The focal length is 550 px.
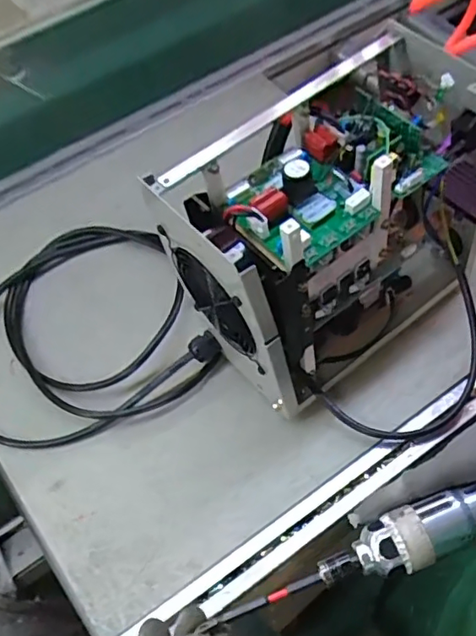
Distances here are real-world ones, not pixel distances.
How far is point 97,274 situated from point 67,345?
10.1cm

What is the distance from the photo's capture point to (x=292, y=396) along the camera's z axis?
55.9 cm

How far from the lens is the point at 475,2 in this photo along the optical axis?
20.94 inches

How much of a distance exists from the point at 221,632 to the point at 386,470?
0.282 meters

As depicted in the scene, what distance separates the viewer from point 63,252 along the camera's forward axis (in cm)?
78.5

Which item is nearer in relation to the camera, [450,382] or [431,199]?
[450,382]

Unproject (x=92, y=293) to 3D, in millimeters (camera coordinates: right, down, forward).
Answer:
(-173, -18, 745)

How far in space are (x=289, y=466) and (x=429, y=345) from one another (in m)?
0.215

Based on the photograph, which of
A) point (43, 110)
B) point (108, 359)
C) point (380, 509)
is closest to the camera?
point (380, 509)

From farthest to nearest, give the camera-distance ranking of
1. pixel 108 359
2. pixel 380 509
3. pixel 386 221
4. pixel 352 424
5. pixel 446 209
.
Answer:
pixel 108 359, pixel 446 209, pixel 352 424, pixel 386 221, pixel 380 509

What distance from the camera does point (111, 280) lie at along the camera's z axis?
2.446 feet

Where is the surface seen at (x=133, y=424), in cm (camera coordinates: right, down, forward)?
(-11.2, 12.2, 62.1)

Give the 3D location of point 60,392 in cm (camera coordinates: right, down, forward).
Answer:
(-19.7, 9.3, 66.4)

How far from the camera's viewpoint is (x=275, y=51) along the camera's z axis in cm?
93.3

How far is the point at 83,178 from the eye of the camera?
88.4 centimetres

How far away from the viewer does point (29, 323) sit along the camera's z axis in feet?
2.444

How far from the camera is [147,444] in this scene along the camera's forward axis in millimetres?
604

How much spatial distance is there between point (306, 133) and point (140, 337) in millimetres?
294

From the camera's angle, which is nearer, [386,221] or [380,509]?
[380,509]

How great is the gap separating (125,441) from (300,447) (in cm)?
19.1

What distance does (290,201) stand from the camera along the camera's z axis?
1.633ft

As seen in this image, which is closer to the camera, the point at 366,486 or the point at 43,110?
the point at 366,486

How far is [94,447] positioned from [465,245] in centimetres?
47.4
